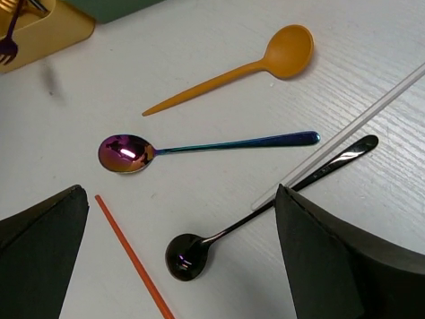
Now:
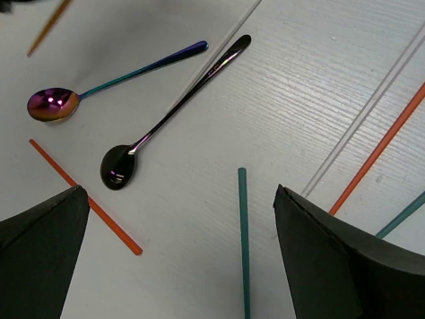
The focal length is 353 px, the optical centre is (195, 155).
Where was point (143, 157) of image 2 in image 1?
[217, 252]
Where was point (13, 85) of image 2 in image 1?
[88, 130]
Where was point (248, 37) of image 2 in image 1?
[375, 138]
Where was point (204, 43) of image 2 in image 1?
[314, 134]
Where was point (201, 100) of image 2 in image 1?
hidden
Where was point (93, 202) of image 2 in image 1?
[153, 285]
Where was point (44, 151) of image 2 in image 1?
[109, 212]
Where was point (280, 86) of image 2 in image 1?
[409, 213]
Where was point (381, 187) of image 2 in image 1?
out of view
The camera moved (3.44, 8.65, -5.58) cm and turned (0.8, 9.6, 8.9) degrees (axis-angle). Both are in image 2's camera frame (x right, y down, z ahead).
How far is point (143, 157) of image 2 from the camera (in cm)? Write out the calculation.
Same point in image 1: (217, 252)
Lens distortion: small
With the camera's turn undone = (217, 252) rotated by (-0.8, -9.6, -8.9) degrees = (173, 257)
Shift in y = 257 − 157 = 100 px
Pixels from centre = 257 − 155 = 102 px
Depth = (focal length × move down − pixels from centre × move ahead) ÷ shift = (353 × 8.65 − 102 × (-5.58)) ÷ 100 = (3053.45 − (-569.16)) ÷ 100 = 3622.61 ÷ 100 = 36.2 cm
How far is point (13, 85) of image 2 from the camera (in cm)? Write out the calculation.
Same point in image 1: (88, 130)
Lens distortion: small
With the camera's turn undone = (88, 130) rotated by (-0.8, -9.6, -8.9) degrees = (17, 156)
Shift in y = 156 − 85 = 71 px
Pixels from centre = 156 − 155 = 1 px
Depth = (focal length × move down − pixels from centre × move ahead) ÷ shift = (353 × 8.65 − 1 × (-5.58)) ÷ 71 = (3053.45 − (-5.58)) ÷ 71 = 3059.03 ÷ 71 = 43.1 cm
